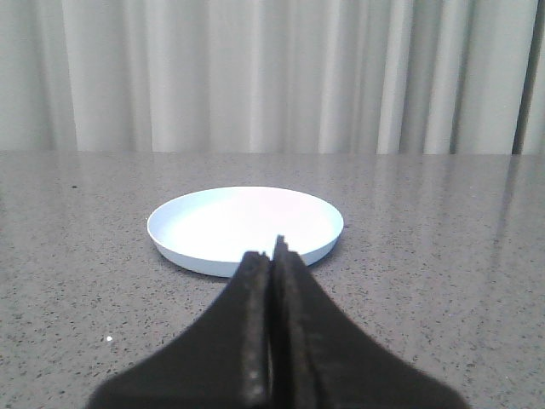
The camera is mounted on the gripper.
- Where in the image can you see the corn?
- not in frame
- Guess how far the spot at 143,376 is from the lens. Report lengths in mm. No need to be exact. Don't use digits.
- sixty-one millimetres
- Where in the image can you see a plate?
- 245,225
